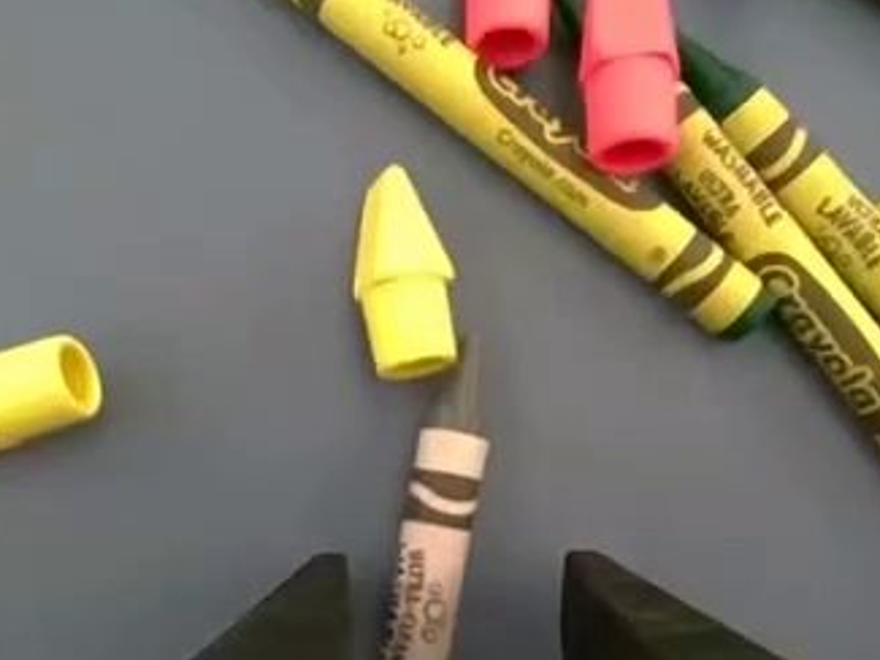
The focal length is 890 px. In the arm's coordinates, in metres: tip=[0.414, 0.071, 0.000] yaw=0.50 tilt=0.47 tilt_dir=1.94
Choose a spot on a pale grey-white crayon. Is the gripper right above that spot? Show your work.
Pale grey-white crayon: pixel (426, 558)
Spot straight below the gripper: (463, 611)
Offset right in the image ≈ -0.006 m
Offset up in the image ≈ 0.006 m
Image right, in the arm's axes = (cos(yaw), sin(yaw)) = (cos(0.50), sin(0.50)) = (0.878, 0.479)
Image up, in the arm's axes = (-sin(yaw), cos(yaw)) = (-0.479, 0.878)
Move = offset right * image right + offset up * image up = -0.006 * (0.878, 0.479) + 0.006 * (-0.479, 0.878) = (-0.008, 0.002) m
Target = tip + move = (0.414, 0.071) + (-0.008, 0.002) = (0.406, 0.073) m
Distance to move = sqrt((-0.008)^2 + 0.002^2) = 0.008 m
Lined up (within 0.02 m)? 0.008 < 0.02, so yes
